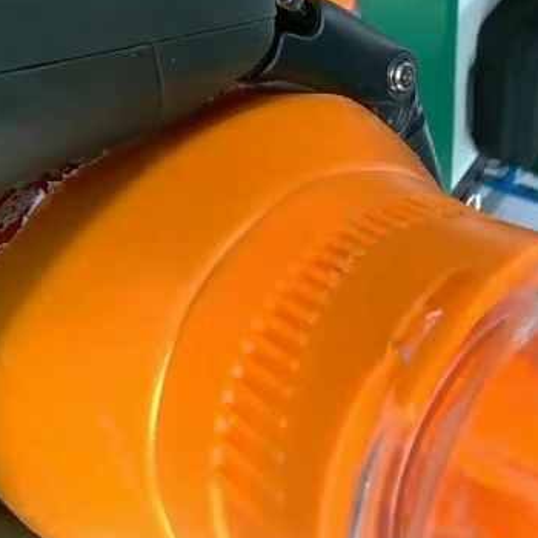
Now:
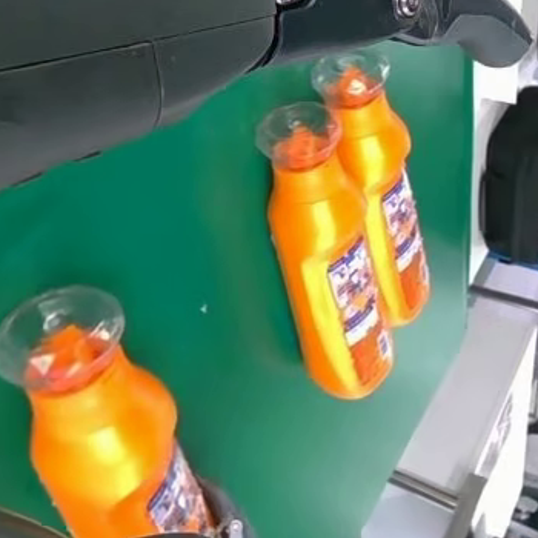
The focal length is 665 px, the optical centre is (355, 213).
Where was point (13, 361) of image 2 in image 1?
out of view
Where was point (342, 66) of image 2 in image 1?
out of view
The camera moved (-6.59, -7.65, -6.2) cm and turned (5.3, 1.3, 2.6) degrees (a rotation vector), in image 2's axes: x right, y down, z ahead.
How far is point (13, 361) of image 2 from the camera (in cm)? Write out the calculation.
In image 1: out of view, so can't triangulate
Estimated depth: about 32.0 cm
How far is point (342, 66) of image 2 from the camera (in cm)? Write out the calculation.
In image 1: out of view, so can't triangulate
Estimated depth: about 54.9 cm
